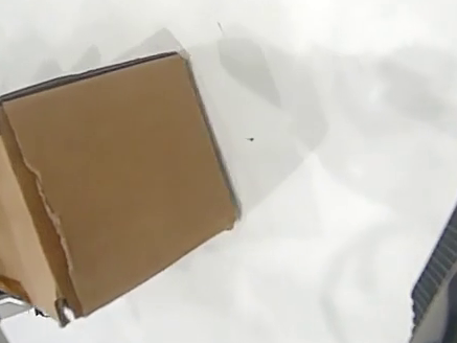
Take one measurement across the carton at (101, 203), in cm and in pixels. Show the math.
Actual size ≈ 8.4 cm
Endpoints: (57, 78), (132, 289)
Size in the image = √((132 - 57)² + (289 - 78)²) = 224 px
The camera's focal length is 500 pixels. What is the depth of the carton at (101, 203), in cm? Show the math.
Distance = focal length × actual size / size in the image = 500 × 8.4 / 224 = 18.8 cm
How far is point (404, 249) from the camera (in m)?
0.17
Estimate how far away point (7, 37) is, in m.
0.33
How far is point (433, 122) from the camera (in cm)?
14.9
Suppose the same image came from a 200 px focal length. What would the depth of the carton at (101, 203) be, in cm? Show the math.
Distance = focal length × actual size / size in the image = 200 × 8.4 / 224 = 7.5 cm
